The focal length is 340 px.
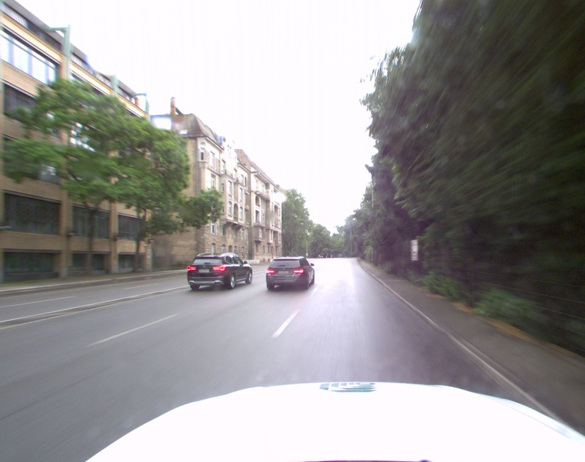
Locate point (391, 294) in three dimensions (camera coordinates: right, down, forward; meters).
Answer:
(3.74, 2.32, 12.17)

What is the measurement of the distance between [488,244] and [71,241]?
3640 centimetres

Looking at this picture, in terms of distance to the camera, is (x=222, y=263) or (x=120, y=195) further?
(x=120, y=195)

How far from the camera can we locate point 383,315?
26.3ft

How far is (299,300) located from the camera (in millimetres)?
11238

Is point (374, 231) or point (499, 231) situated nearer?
point (499, 231)

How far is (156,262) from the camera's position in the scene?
50.8 meters

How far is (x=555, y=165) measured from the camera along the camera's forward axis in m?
2.99

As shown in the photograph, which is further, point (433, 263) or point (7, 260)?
point (7, 260)

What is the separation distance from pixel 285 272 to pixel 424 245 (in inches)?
216

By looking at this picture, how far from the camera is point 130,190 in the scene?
26.7m

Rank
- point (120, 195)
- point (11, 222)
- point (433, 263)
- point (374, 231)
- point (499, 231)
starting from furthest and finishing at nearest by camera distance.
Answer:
point (11, 222)
point (120, 195)
point (374, 231)
point (433, 263)
point (499, 231)

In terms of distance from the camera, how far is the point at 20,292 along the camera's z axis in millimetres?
20282

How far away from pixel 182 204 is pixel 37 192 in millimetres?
10877

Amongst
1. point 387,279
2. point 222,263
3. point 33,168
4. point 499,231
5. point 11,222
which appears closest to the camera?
point 499,231

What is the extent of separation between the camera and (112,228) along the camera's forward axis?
39.1 metres

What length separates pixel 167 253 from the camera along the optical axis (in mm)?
50614

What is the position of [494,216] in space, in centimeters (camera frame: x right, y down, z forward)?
(289, -20, 451)

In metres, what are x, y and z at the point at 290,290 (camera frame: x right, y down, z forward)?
(0.05, 2.42, 13.98)

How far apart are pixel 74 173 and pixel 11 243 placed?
28.4 ft

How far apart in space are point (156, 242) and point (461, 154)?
5083cm

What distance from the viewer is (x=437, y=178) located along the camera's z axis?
7070 millimetres

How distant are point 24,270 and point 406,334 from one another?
33634 millimetres
